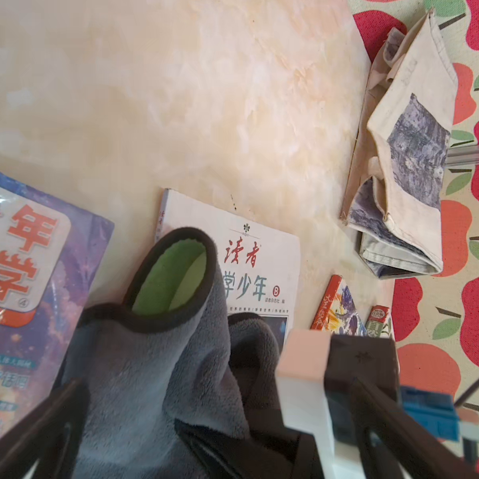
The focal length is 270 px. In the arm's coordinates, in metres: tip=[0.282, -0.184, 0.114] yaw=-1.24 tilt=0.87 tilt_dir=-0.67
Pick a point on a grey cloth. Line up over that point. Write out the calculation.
Grey cloth: at (157, 378)
Where the gripper would land: (104, 317)
Offset right in the image ≈ 0.010 m
Offset up in the image ≈ -0.023 m
Image right, in the arm's axes = (cos(yaw), sin(yaw)) = (cos(-1.24), sin(-1.24)) = (0.325, -0.946)
Image up, in the arm's axes = (-sin(yaw), cos(yaw)) = (0.946, 0.325)
Move = offset right · image right + offset up · image up = 0.010 · (0.325, -0.946) + (-0.023) · (0.946, 0.325) = (-0.019, -0.017) m
Target = tip + move = (0.282, -0.184) + (-0.019, -0.017) = (0.263, -0.201) m
Distance to move = √((-0.019)² + (-0.017)²) = 0.025 m
Lined up before moving (within 0.02 m)? 0.025 ≥ 0.02, so no
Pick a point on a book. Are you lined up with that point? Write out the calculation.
Book: at (259, 252)
Where the gripper would land: (104, 317)
Offset right in the image ≈ 0.154 m
Offset up in the image ≈ 0.026 m
Image right, in the arm's axes = (cos(yaw), sin(yaw)) = (cos(-1.24), sin(-1.24)) = (0.325, -0.946)
Image up, in the arm's axes = (-sin(yaw), cos(yaw)) = (0.946, 0.325)
Move = offset right · image right + offset up · image up = 0.154 · (0.325, -0.946) + 0.026 · (0.946, 0.325) = (0.075, -0.137) m
Target = tip + move = (0.282, -0.184) + (0.075, -0.137) = (0.357, -0.321) m
Distance to move = √(0.075² + (-0.137)²) = 0.156 m
Lined up (within 0.02 m)? 0.156 ≥ 0.02, so no
